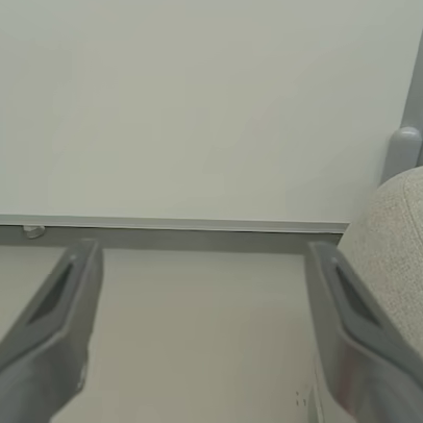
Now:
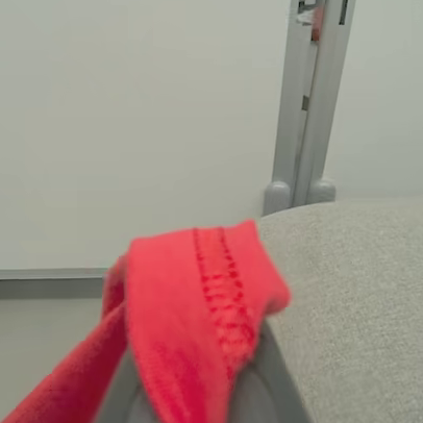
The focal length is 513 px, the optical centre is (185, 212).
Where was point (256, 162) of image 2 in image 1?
[384, 105]
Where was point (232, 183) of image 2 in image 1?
[355, 129]
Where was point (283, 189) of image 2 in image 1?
[413, 136]
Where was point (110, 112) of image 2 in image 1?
[220, 43]
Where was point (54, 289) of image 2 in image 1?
[144, 238]
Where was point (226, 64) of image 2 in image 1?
out of view
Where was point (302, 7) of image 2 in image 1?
out of view
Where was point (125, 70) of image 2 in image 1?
out of view
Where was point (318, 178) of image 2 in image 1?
out of view
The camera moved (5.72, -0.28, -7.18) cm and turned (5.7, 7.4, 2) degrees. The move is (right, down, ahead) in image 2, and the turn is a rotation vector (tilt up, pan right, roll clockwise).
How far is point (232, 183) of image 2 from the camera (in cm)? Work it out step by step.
Same point in image 1: (355, 129)
Lens distortion: small
Corrected for the turn = (355, 129) rotated by (-5.7, -7.4, -2) degrees = (281, 178)
Disparity in x = 281 - 232 = 49 px
Pixels from centre = 281 - 185 = 96 px
Depth = (focal length × move right - pixels from centre × move ahead) / disparity = (513 × 5.72 - 96 × (-7.18)) / 49 = (2934.36 - (-689.28)) / 49 = 3623.64 / 49 = 74.0 cm
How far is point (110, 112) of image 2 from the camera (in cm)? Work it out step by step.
Same point in image 1: (220, 43)
Lens distortion: small
Corrected for the turn = (220, 43) rotated by (-5.7, -7.4, -2) degrees = (149, 98)
Disparity in x = 149 - 110 = 39 px
Pixels from centre = 149 - 185 = -36 px
Depth = (focal length × move right - pixels from centre × move ahead) / disparity = (513 × 5.72 - (-36) × (-7.18)) / 39 = (2934.36 - 258.48) / 39 = 2675.88 / 39 = 68.6 cm
